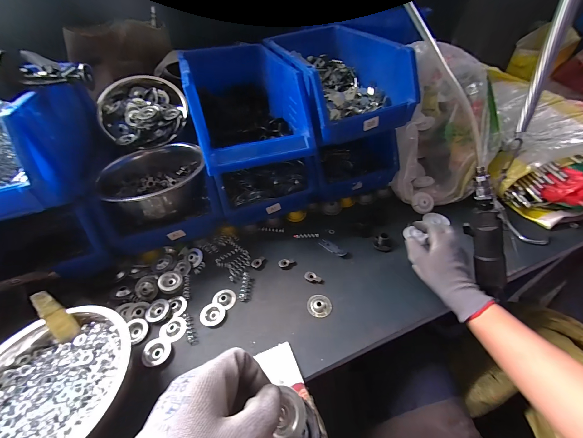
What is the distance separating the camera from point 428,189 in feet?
1.936

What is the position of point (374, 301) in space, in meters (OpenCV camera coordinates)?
(0.140, 0.141, 0.422)

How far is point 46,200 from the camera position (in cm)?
35.4

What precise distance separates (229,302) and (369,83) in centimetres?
54.9

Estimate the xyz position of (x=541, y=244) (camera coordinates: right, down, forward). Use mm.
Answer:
(476, 49, 473)

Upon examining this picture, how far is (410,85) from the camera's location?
45.3 centimetres

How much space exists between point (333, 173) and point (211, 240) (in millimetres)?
304

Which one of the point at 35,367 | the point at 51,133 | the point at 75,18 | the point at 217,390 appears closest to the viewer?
the point at 217,390

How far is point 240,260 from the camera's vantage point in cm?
49.3

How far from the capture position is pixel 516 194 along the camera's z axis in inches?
20.59

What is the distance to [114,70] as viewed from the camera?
0.609 metres

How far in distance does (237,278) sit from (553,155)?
25.76 inches

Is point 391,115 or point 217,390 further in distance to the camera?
point 391,115

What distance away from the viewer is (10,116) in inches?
12.25

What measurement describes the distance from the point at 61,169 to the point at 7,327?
10.13 inches

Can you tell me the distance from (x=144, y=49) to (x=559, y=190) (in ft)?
3.163

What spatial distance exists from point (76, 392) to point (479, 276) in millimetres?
601

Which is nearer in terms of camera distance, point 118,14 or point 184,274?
point 184,274

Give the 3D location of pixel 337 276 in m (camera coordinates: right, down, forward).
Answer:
(0.084, 0.106, 0.458)

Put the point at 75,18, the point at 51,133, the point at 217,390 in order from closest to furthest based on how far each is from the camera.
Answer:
the point at 217,390 → the point at 51,133 → the point at 75,18

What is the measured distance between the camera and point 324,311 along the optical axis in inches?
16.21

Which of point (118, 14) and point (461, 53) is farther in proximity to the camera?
point (118, 14)

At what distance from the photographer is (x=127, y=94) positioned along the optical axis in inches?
22.76
